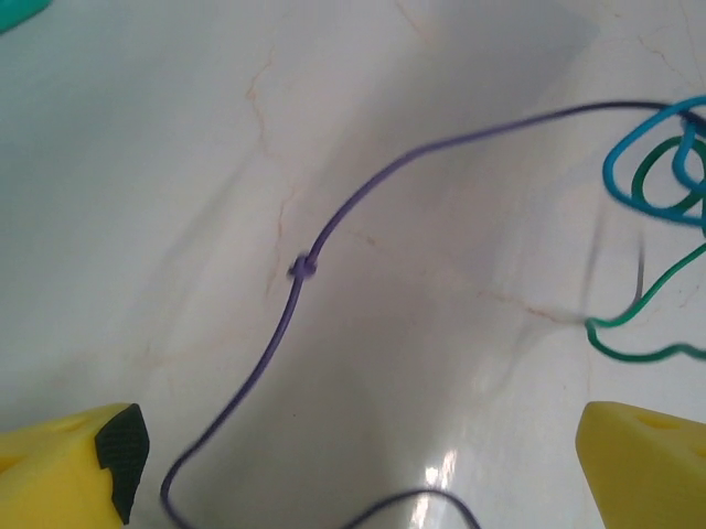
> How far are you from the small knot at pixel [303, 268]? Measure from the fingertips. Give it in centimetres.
Approx. 6.8 centimetres
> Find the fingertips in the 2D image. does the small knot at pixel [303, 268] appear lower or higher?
Higher
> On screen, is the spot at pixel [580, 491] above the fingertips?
No
